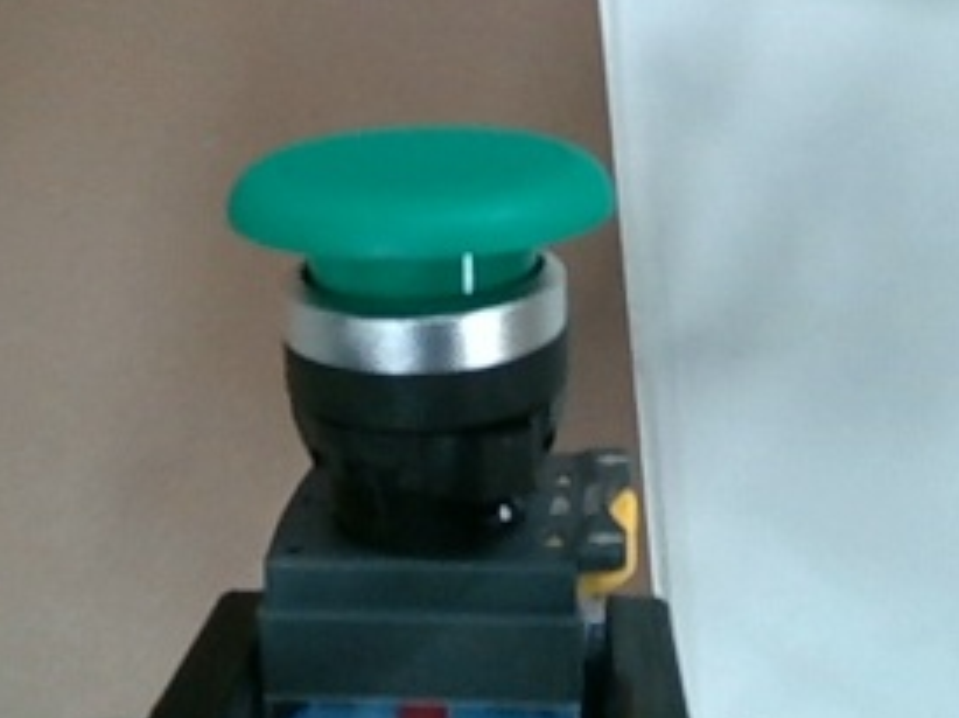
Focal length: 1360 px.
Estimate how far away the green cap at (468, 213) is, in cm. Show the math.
Actual size ~ 3.7 cm
Edge pixels: (229, 213), (610, 213)
Apparent size = 610 - 229 = 381 px
Depth = focal length * actual size / apparent size = 1360 * 3.7 / 381 = 13.2 cm
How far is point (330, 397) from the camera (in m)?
0.131
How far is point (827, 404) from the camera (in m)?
0.289
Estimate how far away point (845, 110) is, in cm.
26.1
